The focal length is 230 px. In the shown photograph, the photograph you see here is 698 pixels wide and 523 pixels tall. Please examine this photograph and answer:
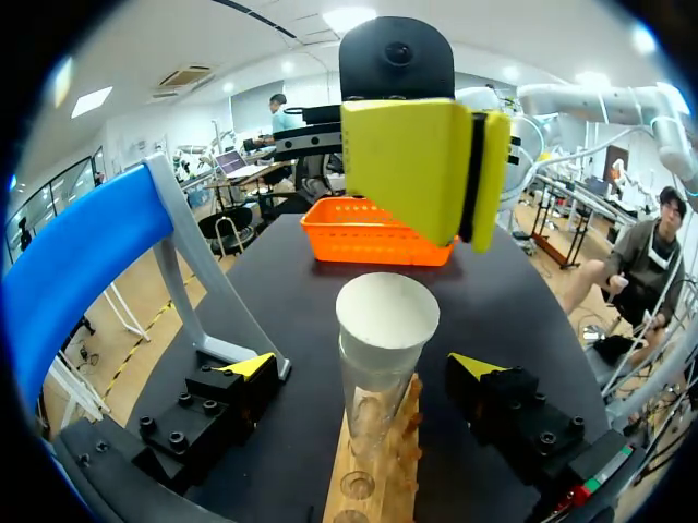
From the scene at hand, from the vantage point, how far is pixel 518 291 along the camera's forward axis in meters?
0.364

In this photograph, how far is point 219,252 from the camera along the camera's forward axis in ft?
3.861

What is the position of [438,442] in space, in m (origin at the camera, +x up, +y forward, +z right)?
(-0.177, 0.182, 0.082)

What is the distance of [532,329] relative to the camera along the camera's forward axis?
28.8 cm

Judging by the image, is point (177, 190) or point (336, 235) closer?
point (177, 190)

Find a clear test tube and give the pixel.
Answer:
[382, 361]

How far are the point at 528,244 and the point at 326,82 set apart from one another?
495.5 cm

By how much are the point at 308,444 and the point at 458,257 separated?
0.433 metres

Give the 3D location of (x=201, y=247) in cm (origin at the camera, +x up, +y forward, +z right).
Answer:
(2.1, 16.4, -13.6)

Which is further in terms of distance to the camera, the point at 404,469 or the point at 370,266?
the point at 370,266

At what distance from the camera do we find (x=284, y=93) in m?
3.964

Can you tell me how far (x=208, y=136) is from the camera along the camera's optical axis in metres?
3.946

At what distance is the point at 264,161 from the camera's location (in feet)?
6.373

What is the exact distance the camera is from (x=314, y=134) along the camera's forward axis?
108mm

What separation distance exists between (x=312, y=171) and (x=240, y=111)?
498.2 centimetres

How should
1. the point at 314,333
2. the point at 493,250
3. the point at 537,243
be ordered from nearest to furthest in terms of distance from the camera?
the point at 314,333, the point at 493,250, the point at 537,243

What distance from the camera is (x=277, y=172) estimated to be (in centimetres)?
220.8

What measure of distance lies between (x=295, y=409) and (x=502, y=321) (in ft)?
1.048
